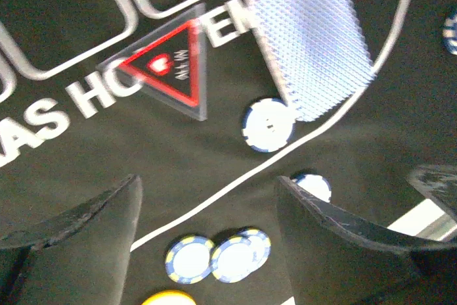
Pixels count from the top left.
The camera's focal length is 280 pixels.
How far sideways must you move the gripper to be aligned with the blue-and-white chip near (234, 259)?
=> For the blue-and-white chip near (234, 259): 0.8 in right.
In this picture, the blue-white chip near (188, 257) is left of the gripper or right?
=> From what I can see, left.
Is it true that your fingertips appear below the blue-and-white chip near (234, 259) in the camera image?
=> No.
